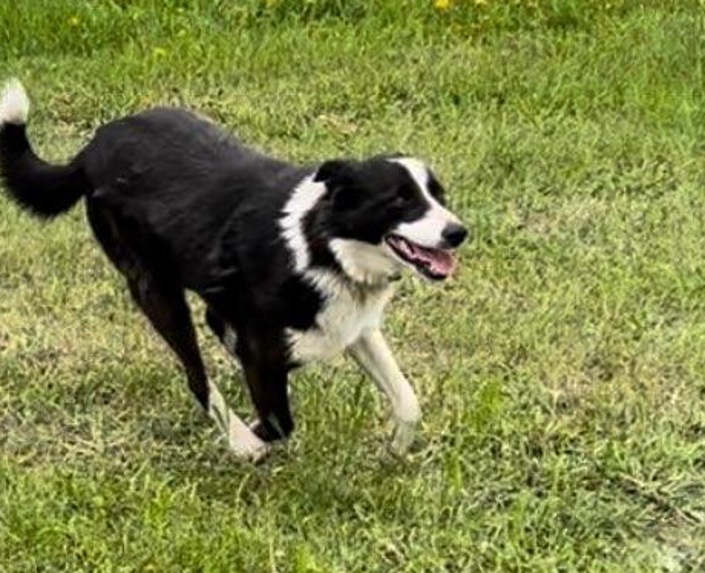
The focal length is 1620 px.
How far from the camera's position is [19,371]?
4246 millimetres

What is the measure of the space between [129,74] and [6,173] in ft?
8.15

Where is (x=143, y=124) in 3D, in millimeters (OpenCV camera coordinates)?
(-519, -401, 3992)

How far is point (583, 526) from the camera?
364 centimetres

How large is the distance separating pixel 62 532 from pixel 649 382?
1.65 meters

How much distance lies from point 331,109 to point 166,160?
2581mm

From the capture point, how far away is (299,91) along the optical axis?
21.4ft

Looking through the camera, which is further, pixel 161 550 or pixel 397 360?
pixel 397 360

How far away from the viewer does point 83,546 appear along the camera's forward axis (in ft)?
11.2

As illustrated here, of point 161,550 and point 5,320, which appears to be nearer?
point 161,550

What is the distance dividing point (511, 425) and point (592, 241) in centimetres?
143

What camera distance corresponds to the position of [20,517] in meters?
3.49

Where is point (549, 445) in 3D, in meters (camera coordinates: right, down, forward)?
(0.48, 0.39, 3.97)

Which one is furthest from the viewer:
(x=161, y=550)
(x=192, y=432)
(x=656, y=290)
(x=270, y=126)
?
(x=270, y=126)

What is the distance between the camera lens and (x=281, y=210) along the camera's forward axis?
12.0 ft

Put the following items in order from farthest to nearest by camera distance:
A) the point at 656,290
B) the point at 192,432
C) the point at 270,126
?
the point at 270,126 → the point at 656,290 → the point at 192,432

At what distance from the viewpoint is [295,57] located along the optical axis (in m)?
6.90

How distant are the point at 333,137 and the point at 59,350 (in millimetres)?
2057

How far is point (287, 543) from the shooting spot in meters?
3.47

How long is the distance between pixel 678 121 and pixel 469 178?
3.34ft

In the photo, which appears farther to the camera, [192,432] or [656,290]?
[656,290]

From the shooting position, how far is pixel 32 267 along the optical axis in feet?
16.2

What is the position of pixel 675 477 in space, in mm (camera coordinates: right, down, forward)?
(752, 446, 3831)
